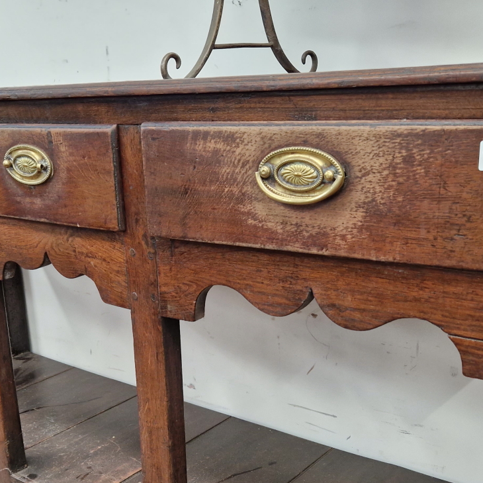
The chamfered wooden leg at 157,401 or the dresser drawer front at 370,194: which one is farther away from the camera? Of the chamfered wooden leg at 157,401 and the dresser drawer front at 370,194, the camera is farther from the chamfered wooden leg.
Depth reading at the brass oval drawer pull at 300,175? The camera sees the brass oval drawer pull at 300,175 at a depth of 38.2 inches.
